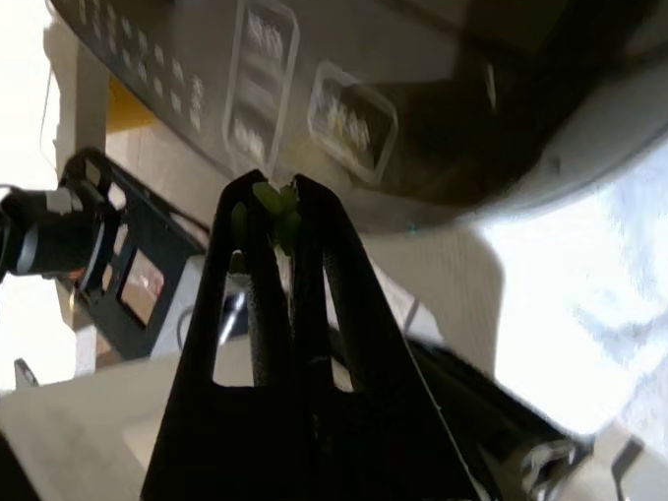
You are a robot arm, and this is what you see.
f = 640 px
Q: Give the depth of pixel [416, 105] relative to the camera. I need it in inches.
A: 5 inches
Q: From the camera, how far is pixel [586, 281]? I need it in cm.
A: 32 centimetres
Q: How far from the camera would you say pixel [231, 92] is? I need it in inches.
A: 6 inches
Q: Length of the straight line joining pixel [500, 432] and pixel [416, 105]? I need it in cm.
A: 42 centimetres
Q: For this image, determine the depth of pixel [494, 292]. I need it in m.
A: 0.35 metres
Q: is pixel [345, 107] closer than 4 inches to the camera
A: No
